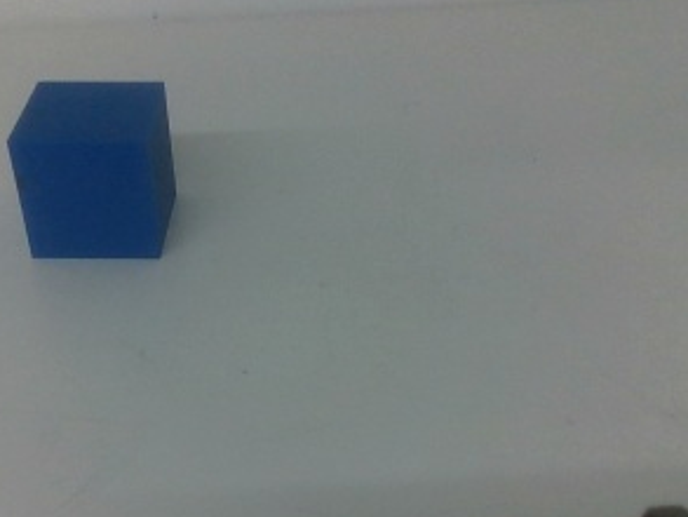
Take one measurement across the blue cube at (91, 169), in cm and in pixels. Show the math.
True size ≈ 6.5 cm
Endpoints: (91, 83), (91, 257)
Size in the image = 257 - 83 = 174 px
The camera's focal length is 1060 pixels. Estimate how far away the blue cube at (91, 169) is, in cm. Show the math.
Depth = focal length × true size / size in the image = 1060 × 6.5 / 174 = 39.6 cm
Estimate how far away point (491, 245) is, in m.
0.400
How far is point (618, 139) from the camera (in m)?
0.464
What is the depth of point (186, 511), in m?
0.297
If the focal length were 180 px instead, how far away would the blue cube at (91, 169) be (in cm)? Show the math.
Depth = focal length × true size / size in the image = 180 × 6.5 / 174 = 6.7 cm
